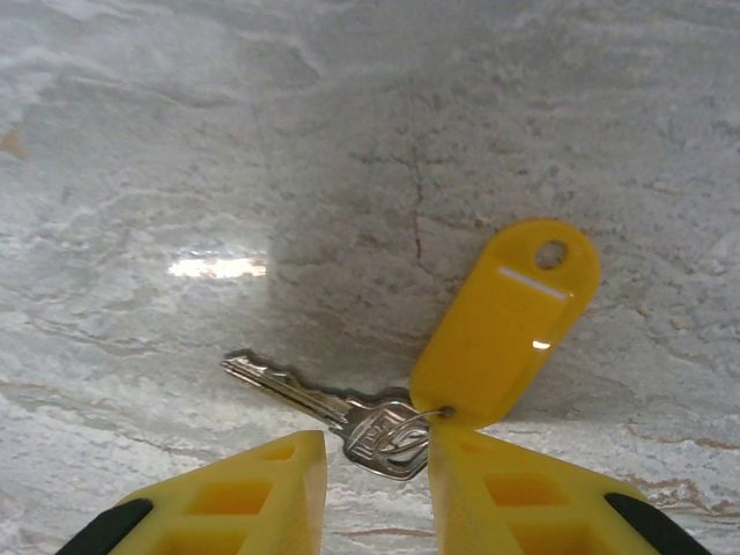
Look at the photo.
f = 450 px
Direction check: does moving the silver key near 301,393 to the yellow tag near 509,318 mean going left or right in the image?
A. left
B. right
-> B. right
Would the fingertips stop short of being level with the silver key near 301,393 if the gripper moved 3 centimetres the way it points?
A. No
B. Yes
-> A. No
Should the gripper move up or down in the image if it needs to get closer to the yellow tag near 509,318?
A. down
B. up
-> B. up
